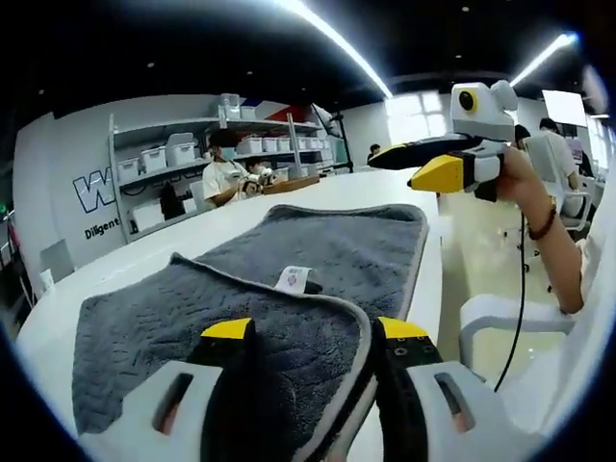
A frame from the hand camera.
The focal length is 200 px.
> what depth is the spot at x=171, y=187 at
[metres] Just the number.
2.02
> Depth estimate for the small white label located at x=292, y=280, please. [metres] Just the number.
0.17
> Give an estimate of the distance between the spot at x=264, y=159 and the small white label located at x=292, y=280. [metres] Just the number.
3.31
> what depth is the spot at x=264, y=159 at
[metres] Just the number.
3.16
